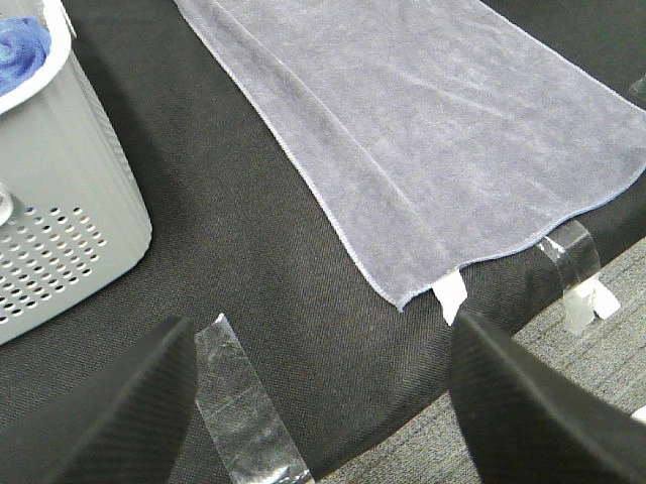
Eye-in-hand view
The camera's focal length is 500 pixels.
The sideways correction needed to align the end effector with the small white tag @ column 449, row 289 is 3.9 inches right.
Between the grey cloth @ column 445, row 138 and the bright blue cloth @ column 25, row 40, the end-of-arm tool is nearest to the grey cloth.
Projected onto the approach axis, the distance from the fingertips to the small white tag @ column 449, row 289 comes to 9.0 inches.
